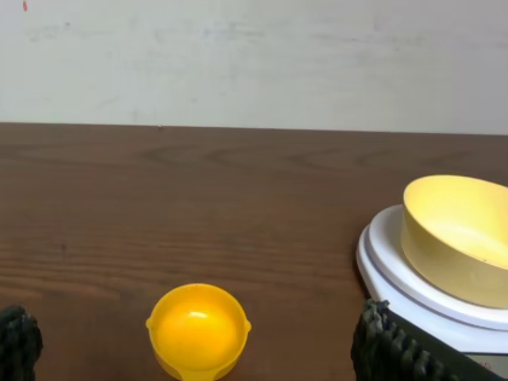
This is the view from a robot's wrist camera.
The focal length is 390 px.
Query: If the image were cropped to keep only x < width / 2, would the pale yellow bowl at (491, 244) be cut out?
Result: Yes
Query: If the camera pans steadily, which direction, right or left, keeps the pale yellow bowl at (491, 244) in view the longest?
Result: Right
